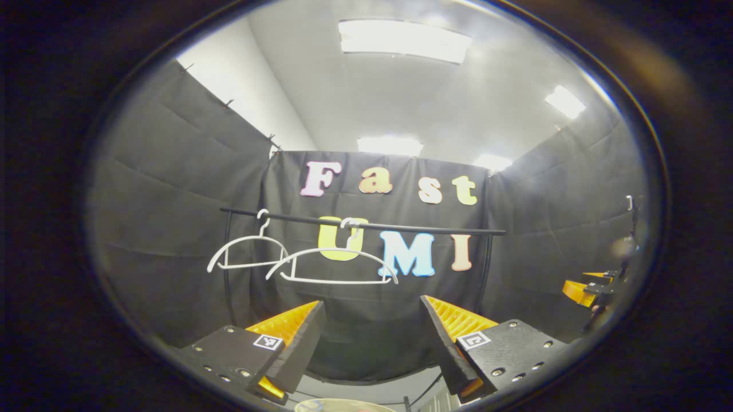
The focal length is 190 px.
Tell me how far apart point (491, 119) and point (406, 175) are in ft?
6.251

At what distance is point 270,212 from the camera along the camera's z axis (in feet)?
3.929

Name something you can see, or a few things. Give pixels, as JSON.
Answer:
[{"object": "bigger hanger", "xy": [332, 266]}, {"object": "black rail", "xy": [367, 225]}, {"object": "smaller hanger", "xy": [247, 257]}]

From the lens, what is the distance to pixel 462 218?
1.066 metres

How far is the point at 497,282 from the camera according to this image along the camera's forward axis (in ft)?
2.620

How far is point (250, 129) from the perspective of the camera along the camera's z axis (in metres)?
1.157

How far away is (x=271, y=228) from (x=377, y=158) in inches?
38.88

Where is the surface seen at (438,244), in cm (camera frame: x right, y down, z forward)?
(43.3, 23.6, 101.8)

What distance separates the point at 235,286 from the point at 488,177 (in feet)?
6.375

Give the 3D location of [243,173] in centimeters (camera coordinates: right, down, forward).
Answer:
(-92.4, -30.4, 112.5)

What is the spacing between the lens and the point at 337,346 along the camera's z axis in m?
0.803

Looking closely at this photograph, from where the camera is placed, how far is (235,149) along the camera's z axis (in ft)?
3.334

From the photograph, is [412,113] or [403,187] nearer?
[403,187]

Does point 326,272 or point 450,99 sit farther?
point 450,99

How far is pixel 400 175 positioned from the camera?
130.1 centimetres

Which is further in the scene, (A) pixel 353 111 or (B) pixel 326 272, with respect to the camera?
(A) pixel 353 111

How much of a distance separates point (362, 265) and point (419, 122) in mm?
2426

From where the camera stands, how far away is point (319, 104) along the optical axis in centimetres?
215.7
